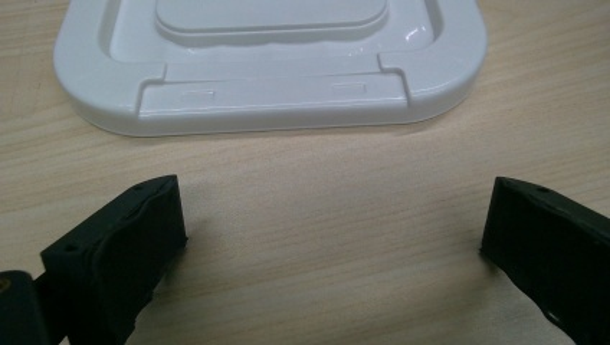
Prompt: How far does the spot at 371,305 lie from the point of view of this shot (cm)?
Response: 9.1 cm

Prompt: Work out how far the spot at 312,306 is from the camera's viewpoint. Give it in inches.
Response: 3.6 in

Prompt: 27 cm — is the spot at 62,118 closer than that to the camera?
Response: yep

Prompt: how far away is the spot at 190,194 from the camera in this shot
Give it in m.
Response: 0.107 m

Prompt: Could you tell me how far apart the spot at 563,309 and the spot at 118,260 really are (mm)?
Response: 92 mm

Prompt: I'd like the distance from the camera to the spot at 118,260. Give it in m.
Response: 0.063 m

